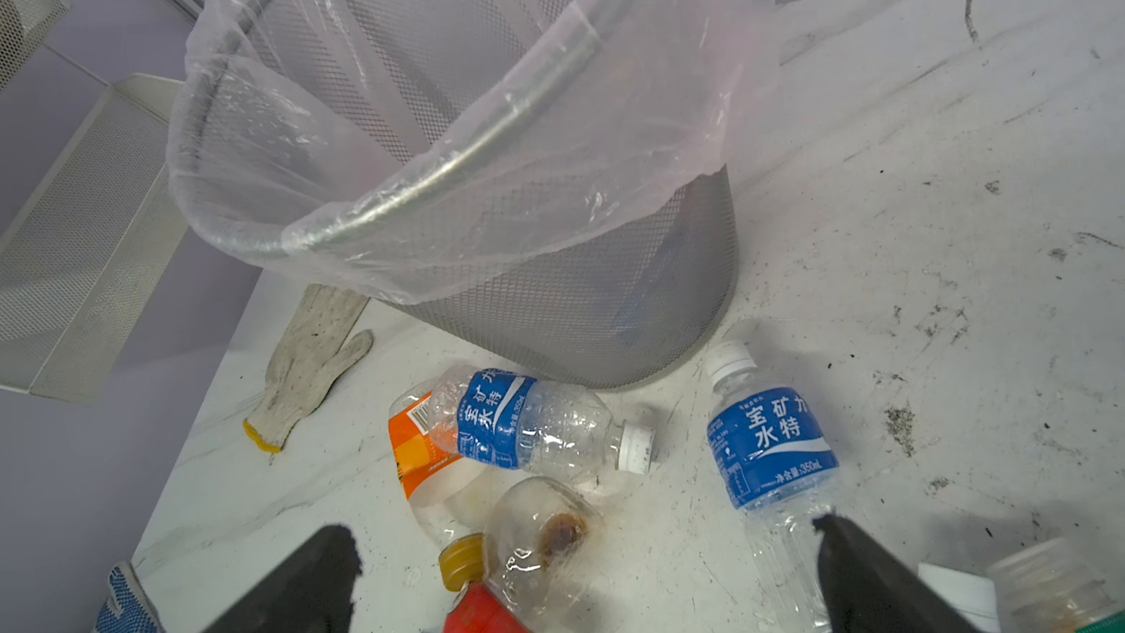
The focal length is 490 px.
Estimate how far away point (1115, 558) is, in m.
0.242
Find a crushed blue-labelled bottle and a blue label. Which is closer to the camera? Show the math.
Crushed blue-labelled bottle: at (503, 418), depth ≈ 33.7 cm
Blue label: at (767, 439), depth ≈ 27.2 cm
Compare the depths: 27.2 < 33.7
Closer: blue label
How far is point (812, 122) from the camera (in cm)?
41.6
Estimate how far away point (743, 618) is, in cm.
29.4
